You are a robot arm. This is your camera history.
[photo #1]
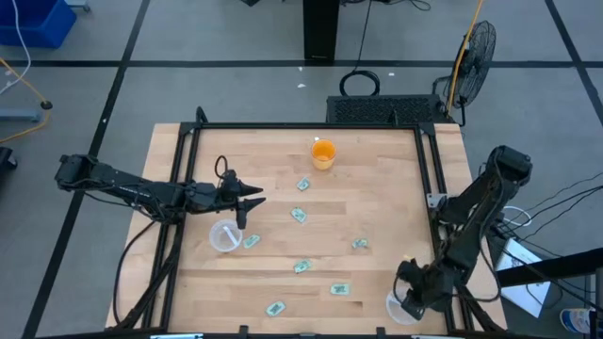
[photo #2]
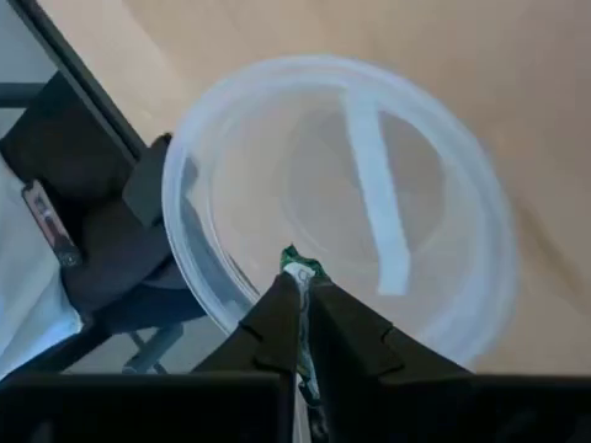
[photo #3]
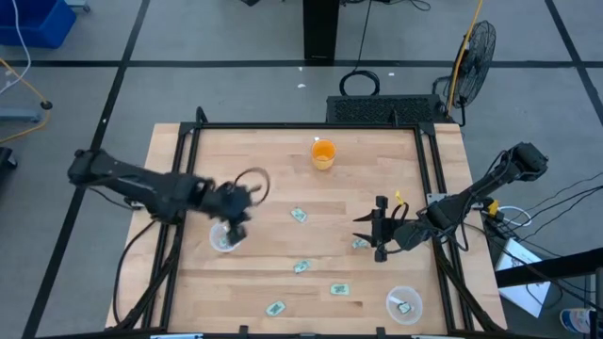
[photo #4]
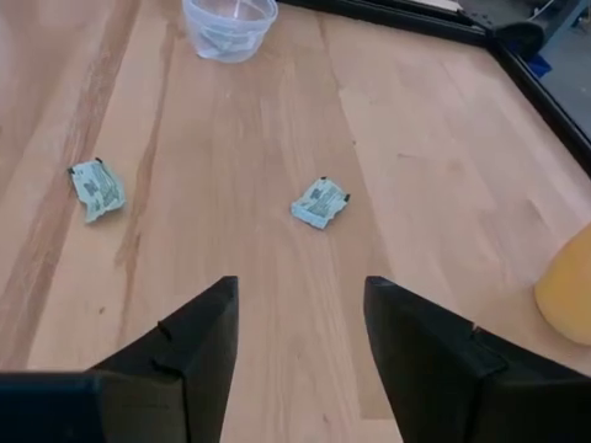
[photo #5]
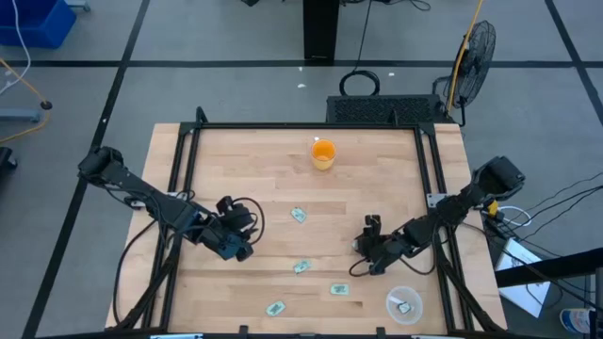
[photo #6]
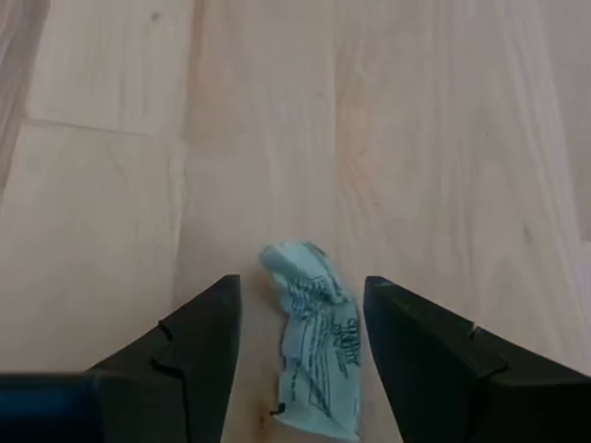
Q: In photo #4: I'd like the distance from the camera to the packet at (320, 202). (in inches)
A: Roughly 12.8 inches.
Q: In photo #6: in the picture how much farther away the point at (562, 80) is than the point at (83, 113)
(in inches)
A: Roughly 2.5 inches.
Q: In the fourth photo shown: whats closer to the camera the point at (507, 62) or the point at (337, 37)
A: The point at (337, 37).
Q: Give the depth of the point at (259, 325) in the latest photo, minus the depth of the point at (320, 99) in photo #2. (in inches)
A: -1.9 inches.
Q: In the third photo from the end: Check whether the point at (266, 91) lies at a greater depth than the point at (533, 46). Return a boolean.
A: False
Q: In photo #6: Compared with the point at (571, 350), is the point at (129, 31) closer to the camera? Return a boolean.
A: True
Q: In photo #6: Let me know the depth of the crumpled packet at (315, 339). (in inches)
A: Roughly 4.0 inches.
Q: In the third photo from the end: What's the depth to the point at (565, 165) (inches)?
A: Roughly 19.6 inches.
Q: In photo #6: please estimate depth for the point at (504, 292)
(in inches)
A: Roughly 5.2 inches.
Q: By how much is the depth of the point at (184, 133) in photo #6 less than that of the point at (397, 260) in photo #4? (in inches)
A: 8.3 inches.
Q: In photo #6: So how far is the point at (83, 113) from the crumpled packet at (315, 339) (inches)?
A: Roughly 3.4 inches.
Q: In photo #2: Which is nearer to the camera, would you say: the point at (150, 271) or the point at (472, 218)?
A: The point at (472, 218).
